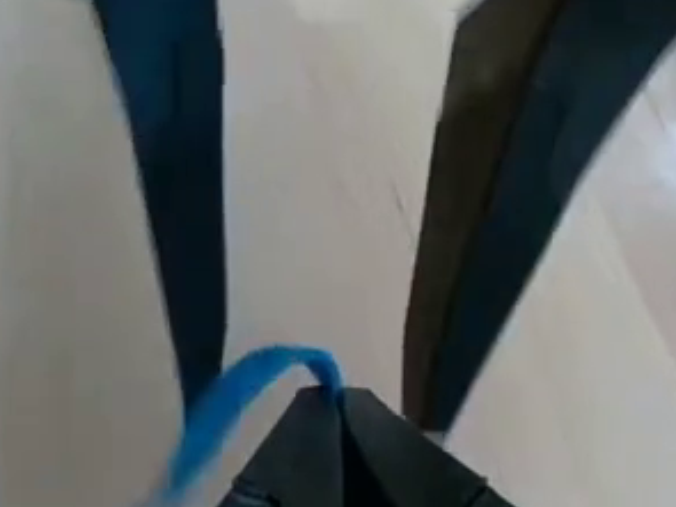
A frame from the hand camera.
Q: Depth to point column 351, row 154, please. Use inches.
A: I'd estimate 9.7 in.
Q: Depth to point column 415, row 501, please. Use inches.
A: Maybe 2.8 in.
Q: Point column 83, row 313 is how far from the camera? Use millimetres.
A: That's 186 mm.
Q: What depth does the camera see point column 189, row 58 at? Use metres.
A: 0.107 m.
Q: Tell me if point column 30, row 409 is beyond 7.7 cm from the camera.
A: Yep
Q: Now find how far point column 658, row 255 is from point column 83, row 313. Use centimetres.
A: About 19.5 cm.
